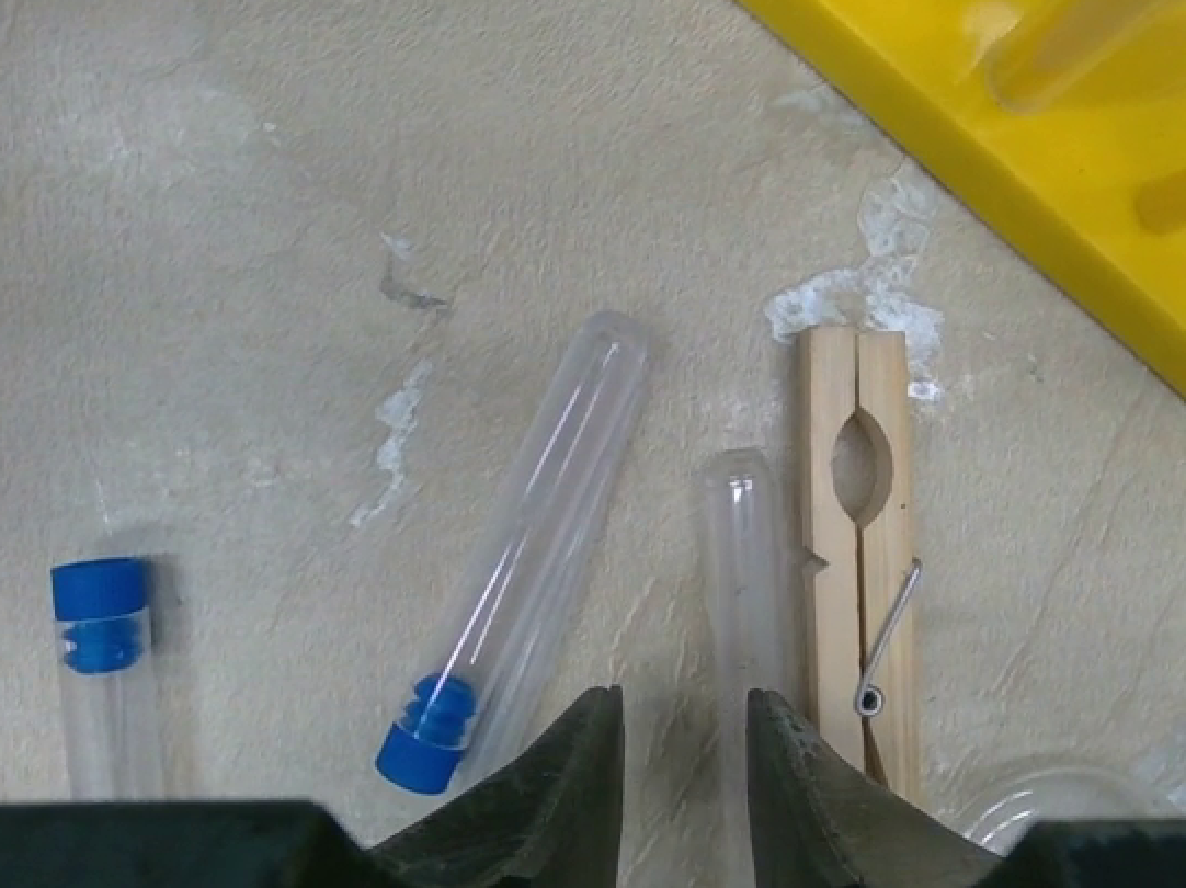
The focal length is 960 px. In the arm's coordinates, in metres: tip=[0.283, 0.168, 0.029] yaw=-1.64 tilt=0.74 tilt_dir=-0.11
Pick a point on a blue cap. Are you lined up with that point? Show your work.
Blue cap: at (419, 753)
Spot straight below the gripper: (678, 685)
Gap right in the image ≈ -0.042 m
Gap up in the image ≈ -0.008 m
Image right, in the arm's axes = (cos(yaw), sin(yaw)) = (cos(-1.64), sin(-1.64)) = (-0.069, -0.998)
Image up, in the arm's axes = (-sin(yaw), cos(yaw)) = (0.998, -0.069)
Move = gap right · image right + gap up · image up = -0.042 · (-0.069, -0.998) + (-0.008) · (0.998, -0.069) = (-0.005, 0.042) m
Goal = tip + move = (0.283, 0.168) + (-0.005, 0.042) = (0.278, 0.210) m
Length of the move = √((-0.005)² + 0.042²) = 0.042 m
Lined up (within 0.02 m)? 0.042 ≥ 0.02, so no
